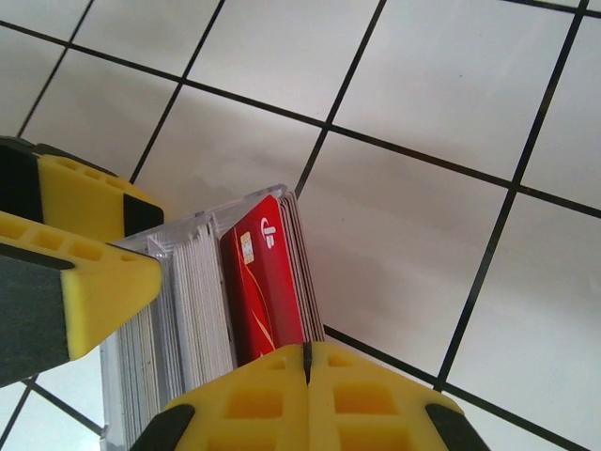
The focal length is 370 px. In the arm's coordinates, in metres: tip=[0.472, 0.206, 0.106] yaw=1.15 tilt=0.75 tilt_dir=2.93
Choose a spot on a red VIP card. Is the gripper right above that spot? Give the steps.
Red VIP card: pixel (264, 305)
Going straight down, the gripper lands at: (343, 348)
Offset right in the picture ≈ -0.017 m
Offset up in the picture ≈ 0.016 m
Picture right, in the arm's axes = (cos(yaw), sin(yaw)) = (cos(1.15), sin(1.15)) = (0.408, 0.913)
Picture up, in the arm's axes = (-sin(yaw), cos(yaw)) = (-0.913, 0.408)
Move = offset right × picture right + offset up × picture up = -0.017 × (0.408, 0.913) + 0.016 × (-0.913, 0.408) = (-0.022, -0.009) m
New position = tip + move = (0.472, 0.206) + (-0.022, -0.009) = (0.450, 0.197) m
Length of the move = √((-0.022)² + (-0.009)²) = 0.024 m
Lined up (within 0.02 m)? 0.024 ≥ 0.02, so no
